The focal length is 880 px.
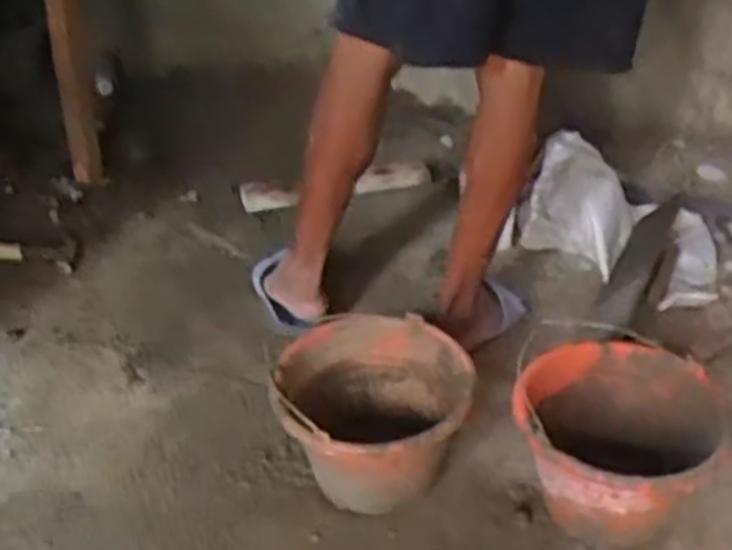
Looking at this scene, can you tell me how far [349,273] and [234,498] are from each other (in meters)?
0.507

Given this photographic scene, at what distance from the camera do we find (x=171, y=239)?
4.759ft

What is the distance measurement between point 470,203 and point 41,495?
2.036ft

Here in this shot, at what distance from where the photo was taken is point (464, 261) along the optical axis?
1.161m

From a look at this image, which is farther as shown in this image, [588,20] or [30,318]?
[30,318]

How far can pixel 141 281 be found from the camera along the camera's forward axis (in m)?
1.343

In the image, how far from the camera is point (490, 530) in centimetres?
101.6

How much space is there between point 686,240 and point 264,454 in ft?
2.557

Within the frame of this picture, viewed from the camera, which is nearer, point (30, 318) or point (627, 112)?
point (30, 318)

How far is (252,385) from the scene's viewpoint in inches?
46.49

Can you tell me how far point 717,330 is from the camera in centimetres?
129.9

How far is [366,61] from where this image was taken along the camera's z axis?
1012mm

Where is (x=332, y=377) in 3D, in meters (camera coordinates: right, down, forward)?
(-0.042, 0.128, 1.097)

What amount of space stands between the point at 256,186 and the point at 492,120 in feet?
1.978

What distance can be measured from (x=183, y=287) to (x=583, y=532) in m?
0.689

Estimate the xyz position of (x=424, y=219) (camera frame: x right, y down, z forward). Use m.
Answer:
(0.101, -0.097, 1.539)

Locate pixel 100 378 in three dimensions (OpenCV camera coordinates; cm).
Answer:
(-36.4, 14.2, 119.9)

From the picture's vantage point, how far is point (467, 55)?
95.2 centimetres

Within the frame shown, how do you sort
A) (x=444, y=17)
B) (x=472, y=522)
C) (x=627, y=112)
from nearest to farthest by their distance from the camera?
(x=444, y=17) → (x=472, y=522) → (x=627, y=112)

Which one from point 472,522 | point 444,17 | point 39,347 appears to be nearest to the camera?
point 444,17

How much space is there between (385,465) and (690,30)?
1032 mm

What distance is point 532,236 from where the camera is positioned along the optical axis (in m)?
1.482

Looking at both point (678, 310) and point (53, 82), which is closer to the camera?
point (678, 310)
